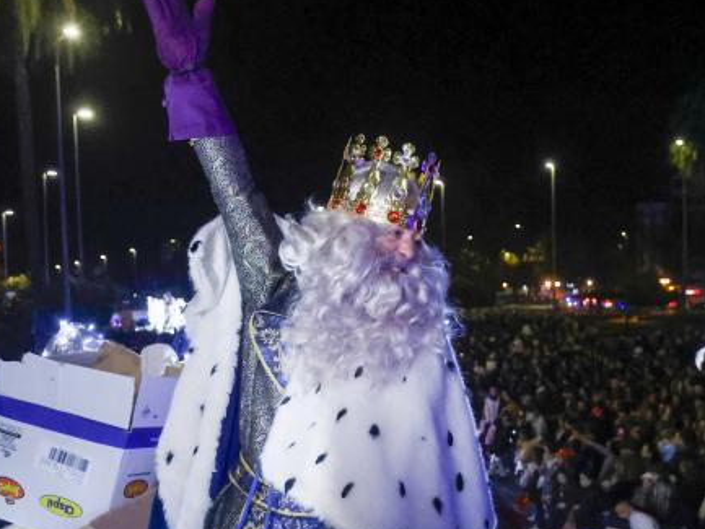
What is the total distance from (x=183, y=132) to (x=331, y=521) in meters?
1.20

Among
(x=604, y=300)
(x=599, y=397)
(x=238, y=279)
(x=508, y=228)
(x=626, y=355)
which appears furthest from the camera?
(x=508, y=228)

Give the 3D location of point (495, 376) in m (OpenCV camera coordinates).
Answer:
(2.86, 2.24, 20.99)

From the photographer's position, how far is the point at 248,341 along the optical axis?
10.0ft

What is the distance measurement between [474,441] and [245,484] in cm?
66

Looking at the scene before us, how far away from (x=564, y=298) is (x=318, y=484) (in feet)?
228

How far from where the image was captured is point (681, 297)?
2217 inches

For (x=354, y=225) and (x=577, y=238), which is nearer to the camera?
(x=354, y=225)

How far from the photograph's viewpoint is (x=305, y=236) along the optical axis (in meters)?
2.96

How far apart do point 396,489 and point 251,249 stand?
879 mm

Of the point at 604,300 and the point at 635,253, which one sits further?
the point at 635,253

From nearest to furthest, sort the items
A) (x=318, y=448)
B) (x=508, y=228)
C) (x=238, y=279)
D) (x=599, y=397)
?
(x=318, y=448)
(x=238, y=279)
(x=599, y=397)
(x=508, y=228)

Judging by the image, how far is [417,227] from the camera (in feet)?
10.1

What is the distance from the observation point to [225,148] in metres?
3.11

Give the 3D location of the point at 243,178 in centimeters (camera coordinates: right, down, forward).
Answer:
(-31, -25, 312)

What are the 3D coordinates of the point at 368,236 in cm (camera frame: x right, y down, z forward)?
(5, -7, 291)

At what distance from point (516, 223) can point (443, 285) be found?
2860 inches

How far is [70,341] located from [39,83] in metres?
30.5

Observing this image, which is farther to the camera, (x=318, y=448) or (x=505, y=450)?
(x=505, y=450)

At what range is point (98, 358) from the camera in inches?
143

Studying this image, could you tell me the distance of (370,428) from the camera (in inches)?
104

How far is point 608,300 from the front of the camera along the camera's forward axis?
207 ft

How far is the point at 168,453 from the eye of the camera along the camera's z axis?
3011 millimetres
